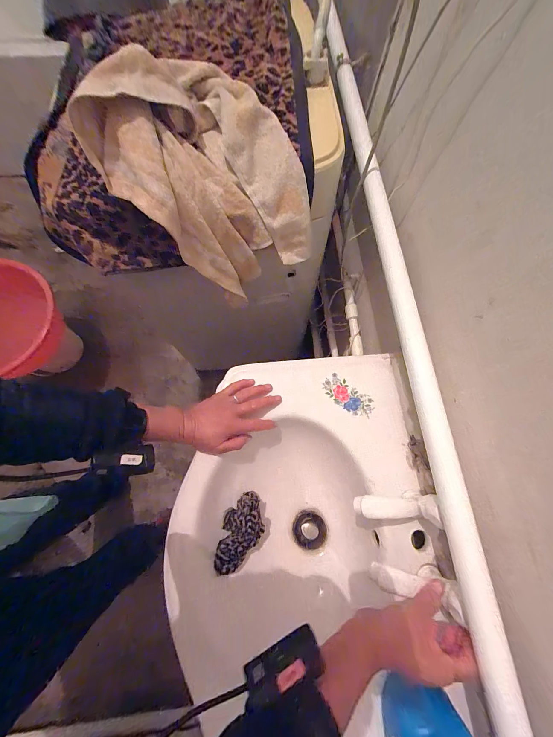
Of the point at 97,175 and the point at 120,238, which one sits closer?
the point at 97,175

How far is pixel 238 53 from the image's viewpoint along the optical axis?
0.467 meters

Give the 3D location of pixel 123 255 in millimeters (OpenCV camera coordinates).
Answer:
(-265, -197, 479)

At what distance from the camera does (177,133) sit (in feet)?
1.244

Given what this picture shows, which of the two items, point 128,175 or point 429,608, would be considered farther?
point 128,175

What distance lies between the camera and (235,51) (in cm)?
47.4

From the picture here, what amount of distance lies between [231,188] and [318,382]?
1.063ft

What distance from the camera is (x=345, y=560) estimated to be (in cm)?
47.7

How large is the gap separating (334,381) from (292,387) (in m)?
0.075

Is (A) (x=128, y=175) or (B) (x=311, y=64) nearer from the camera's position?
(A) (x=128, y=175)

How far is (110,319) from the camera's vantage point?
4.085 ft

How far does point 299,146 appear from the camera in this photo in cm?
40.2

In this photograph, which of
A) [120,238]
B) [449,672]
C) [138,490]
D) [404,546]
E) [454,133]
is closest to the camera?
[449,672]

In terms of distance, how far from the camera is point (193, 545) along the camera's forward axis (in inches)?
16.15

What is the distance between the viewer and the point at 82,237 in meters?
0.441

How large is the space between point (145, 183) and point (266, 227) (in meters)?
0.170

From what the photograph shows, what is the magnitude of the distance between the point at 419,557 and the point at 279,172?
59.3 cm

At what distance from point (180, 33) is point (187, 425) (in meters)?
0.728

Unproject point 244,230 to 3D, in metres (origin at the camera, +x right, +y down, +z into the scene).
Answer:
(-0.049, -0.213, 0.423)

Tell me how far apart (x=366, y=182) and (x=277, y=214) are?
0.654 feet

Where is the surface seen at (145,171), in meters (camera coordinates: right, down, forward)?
(-0.168, -0.252, 0.352)

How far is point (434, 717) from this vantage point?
0.945 ft

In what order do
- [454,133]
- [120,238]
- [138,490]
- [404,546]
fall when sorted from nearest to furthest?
[454,133] < [404,546] < [120,238] < [138,490]
